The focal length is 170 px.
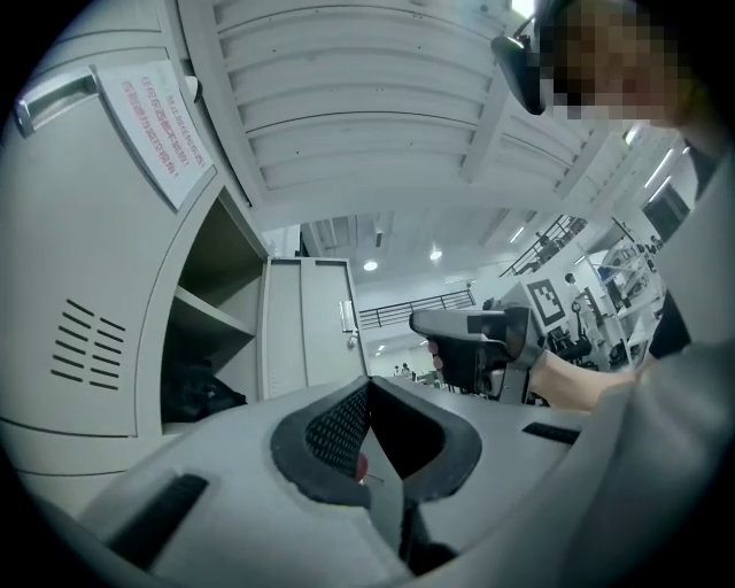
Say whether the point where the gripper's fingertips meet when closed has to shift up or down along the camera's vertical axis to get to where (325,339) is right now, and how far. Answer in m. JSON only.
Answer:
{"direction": "down", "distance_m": 0.073}

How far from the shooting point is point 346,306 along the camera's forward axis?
497mm

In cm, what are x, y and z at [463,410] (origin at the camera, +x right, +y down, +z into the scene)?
(4.2, 5.3, 6.2)

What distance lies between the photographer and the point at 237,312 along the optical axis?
0.444 meters

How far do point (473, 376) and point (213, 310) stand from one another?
446 mm

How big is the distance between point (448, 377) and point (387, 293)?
6.470 metres

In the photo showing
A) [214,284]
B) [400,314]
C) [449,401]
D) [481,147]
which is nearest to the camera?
[449,401]

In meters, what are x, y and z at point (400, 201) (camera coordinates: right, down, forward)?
(0.267, -0.754, 1.356)

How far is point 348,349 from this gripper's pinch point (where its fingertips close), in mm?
352

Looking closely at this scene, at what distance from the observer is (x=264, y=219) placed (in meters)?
1.194

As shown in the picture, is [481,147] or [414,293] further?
[414,293]

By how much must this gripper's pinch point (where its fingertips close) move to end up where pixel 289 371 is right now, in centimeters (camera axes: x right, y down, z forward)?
(-19.3, 13.8, 25.7)

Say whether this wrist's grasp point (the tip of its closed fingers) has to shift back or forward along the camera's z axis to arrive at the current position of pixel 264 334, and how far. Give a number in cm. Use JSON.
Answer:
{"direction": "forward", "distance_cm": 26.2}

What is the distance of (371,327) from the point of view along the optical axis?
6380 millimetres

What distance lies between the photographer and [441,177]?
132.1 cm

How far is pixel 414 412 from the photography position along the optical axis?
6.8 cm

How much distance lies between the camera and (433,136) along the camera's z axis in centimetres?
107.5

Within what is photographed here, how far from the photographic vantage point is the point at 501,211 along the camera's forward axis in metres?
4.394

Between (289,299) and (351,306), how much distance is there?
17.6 centimetres

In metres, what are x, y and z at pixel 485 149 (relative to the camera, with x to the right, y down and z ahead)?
(0.968, -1.173, 1.036)

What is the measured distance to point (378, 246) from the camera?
5.154 meters

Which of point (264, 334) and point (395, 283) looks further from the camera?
point (395, 283)

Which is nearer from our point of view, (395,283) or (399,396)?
(399,396)

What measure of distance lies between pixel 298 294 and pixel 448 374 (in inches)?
16.21

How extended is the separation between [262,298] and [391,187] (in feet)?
4.079

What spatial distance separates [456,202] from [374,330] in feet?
17.966

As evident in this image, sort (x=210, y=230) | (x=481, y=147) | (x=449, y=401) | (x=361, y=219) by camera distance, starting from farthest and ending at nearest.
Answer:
(x=361, y=219)
(x=481, y=147)
(x=210, y=230)
(x=449, y=401)
